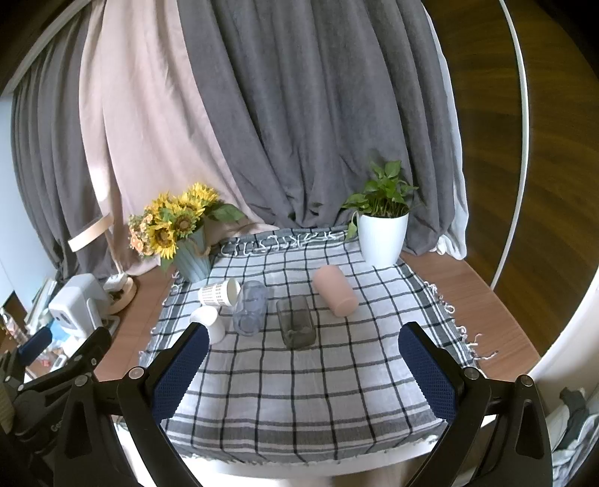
Query: Swiping on a touchscreen showing this image from the white potted plant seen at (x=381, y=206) straight over to the white cup seen at (x=206, y=315), would the swipe go left or right?
Result: left
Query: If a visual-servo error is the white potted plant's pixel position minus the white cup seen at (x=206, y=315)'s, does the x part of that error point left or right?
Result: right
Query: If the items were numbered upward starting from the bottom of the picture, which of the white potted plant or the pink cup seen at (x=329, y=281) gets the larger number?
Result: the white potted plant
